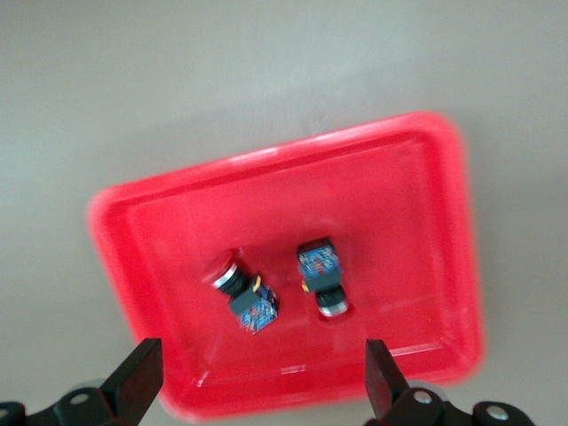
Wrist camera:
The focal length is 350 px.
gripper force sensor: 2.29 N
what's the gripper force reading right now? 2.29 N
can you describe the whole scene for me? a shiny red rectangular tray with rounded corners sits at a tilt on a pale grey surface. two small objects with black and blue patterned parts and silvery ends lie near its middle. black gripper fingers poke in from the bottom edge, and the image is a bit blurry.
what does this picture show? a red plastic tray on a plain grey surface with two small dark and blue objects in it, seen from above a robot gripper.
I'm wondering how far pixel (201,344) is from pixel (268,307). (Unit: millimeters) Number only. 111
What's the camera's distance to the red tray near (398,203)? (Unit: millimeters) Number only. 326
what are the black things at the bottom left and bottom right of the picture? they look like the fingers of the gripper.
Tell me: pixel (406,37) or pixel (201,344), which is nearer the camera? pixel (406,37)
